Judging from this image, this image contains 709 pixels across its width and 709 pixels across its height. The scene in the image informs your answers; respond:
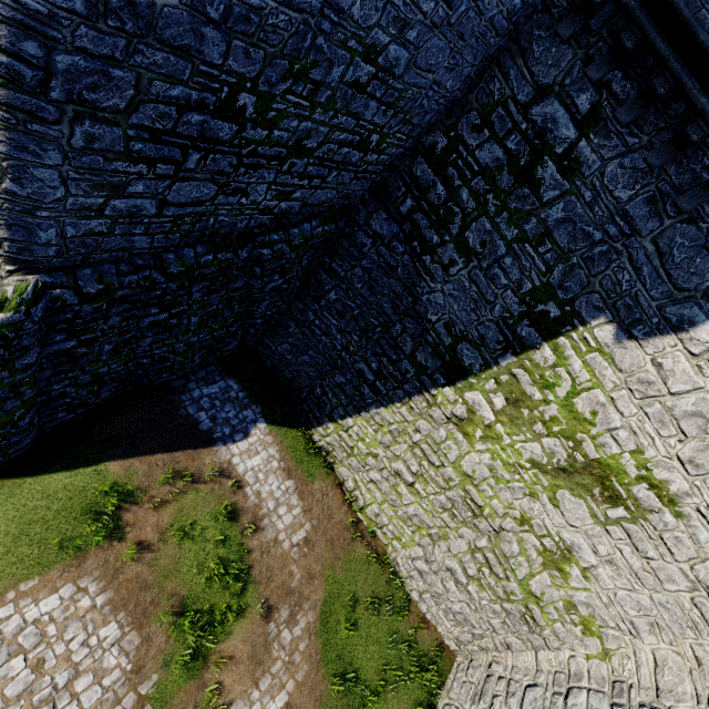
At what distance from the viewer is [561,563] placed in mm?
10570

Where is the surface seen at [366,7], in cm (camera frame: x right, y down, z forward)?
(16, -472, 482)

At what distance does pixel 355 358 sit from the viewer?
11.9 meters

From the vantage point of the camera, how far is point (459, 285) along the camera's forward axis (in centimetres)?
966

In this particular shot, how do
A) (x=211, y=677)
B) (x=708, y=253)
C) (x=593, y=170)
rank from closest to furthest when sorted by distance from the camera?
(x=708, y=253) → (x=593, y=170) → (x=211, y=677)

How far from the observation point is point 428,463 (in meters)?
11.6

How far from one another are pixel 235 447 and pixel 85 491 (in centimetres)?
387

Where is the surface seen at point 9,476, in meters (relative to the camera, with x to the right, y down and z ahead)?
(-8.14, 2.89, 8.36)

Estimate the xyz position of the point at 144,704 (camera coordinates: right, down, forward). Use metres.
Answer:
(-4.73, 7.87, 7.98)

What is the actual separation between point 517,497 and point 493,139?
32.1 ft

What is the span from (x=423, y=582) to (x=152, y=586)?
29.1 feet

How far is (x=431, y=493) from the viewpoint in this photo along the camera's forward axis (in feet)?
38.9

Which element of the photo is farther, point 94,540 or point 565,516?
point 565,516

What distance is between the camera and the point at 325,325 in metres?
11.9

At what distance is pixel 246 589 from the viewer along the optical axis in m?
9.94

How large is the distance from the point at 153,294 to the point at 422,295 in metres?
6.87

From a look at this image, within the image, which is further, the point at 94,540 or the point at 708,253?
the point at 94,540

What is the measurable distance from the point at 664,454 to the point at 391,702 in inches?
428

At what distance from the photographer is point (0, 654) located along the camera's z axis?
703 cm

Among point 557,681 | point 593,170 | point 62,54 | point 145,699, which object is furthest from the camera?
point 557,681

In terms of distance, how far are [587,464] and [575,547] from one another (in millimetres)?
2832

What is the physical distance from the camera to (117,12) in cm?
339

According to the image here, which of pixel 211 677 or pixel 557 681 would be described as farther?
pixel 557 681
